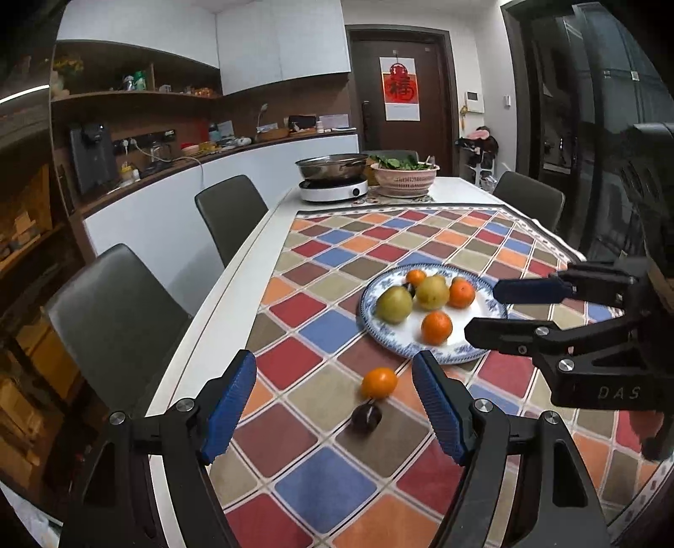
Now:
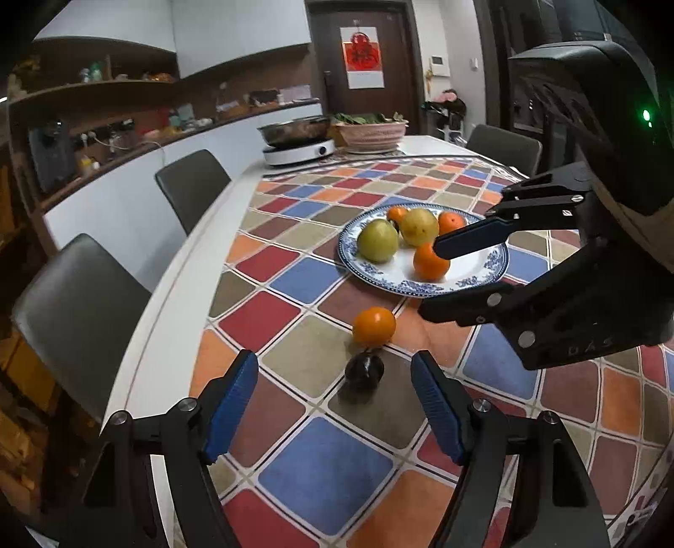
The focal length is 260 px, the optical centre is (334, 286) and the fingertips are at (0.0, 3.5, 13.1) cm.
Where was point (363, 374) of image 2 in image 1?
[365, 419]
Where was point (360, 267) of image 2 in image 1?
[376, 327]
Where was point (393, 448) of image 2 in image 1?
[379, 476]
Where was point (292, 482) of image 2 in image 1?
[300, 492]
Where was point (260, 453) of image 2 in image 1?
[278, 467]
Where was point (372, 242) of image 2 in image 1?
[389, 305]
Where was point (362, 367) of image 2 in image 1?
[365, 414]
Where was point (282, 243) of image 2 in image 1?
[312, 292]
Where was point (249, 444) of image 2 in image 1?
[269, 459]
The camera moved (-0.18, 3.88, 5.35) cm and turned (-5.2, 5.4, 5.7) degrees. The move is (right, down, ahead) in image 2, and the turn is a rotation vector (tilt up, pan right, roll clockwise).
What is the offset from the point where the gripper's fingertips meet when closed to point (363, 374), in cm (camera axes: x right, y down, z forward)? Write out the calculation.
Same point in image 1: (365, 419)
Lens distortion: too large to triangulate
Depth by eye ≈ 17.1 cm
Right of the camera ≈ 2.1 cm
Down from the camera ≈ 6.0 cm
From the fingertips = (right, down, depth) - fingertips = (2.1, 6.0, 17.1) - (0.0, 3.5, 13.1) = (2.1, 2.5, 4.0) cm
Would the fingertips close on that exact spot? no
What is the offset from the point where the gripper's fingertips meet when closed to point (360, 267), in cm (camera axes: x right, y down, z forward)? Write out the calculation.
Same point in image 1: (376, 327)
Lens distortion: small
Without the rotation = (376, 327) rotated by (5.2, -5.4, -5.7) degrees = (354, 300)
Shift in y = 300 - 267 = 33 px
Pixels from centre = 300 - 286 = 14 px
Depth = (focal length * move down - pixels from centre * move ahead) / shift = (260 * 3.88 - 14 * 5.35) / 33 = (1008.8 - 74.9) / 33 = 933.9 / 33 = 28.3 cm
Right of the camera = (x - centre x) * depth / focal length = (360 - 334) * 28.3 / 260 = 2.8 cm
Down from the camera = (y - centre y) * depth / focal length = (267 - 286) * 28.3 / 260 = -2.1 cm
From the fingertips = (right, down, depth) - fingertips = (2.8, -2.1, 28.3) - (0.0, 3.5, 13.1) = (2.8, -5.6, 15.2) cm
Would the fingertips close on that exact spot? no
